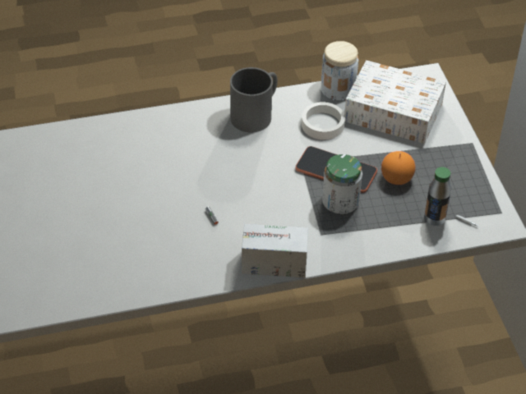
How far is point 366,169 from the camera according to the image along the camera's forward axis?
2.55 metres

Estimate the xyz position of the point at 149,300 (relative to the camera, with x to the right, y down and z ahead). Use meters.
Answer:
(-0.214, 0.196, 2.315)

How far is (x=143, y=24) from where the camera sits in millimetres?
4096

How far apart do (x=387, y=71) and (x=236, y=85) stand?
336 millimetres

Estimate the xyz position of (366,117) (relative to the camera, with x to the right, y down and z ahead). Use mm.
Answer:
(224, -171, 2629)

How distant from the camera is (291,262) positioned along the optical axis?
2.33m

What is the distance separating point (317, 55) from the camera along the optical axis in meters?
4.00

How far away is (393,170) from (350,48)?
0.33 metres

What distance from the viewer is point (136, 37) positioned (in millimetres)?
4048

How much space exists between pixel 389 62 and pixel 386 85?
4.456 feet

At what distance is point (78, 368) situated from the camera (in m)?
3.14

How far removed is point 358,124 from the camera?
8.699ft

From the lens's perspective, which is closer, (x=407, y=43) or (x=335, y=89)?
(x=335, y=89)

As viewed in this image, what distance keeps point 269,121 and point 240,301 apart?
31.14 inches

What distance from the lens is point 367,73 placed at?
2671 mm

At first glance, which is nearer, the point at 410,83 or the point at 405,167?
the point at 405,167

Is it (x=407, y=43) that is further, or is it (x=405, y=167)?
(x=407, y=43)
